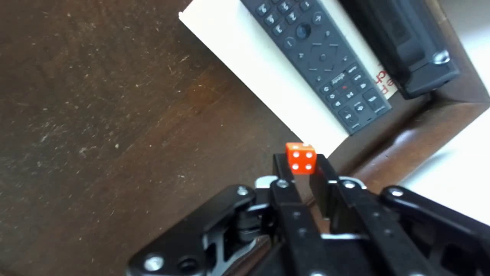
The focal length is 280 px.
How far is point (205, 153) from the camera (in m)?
0.273
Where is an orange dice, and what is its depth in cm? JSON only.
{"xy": [302, 161], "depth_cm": 15.9}
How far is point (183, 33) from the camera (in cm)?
23.5
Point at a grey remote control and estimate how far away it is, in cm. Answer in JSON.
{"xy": [325, 57], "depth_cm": 22.8}
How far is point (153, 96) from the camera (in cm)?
24.9
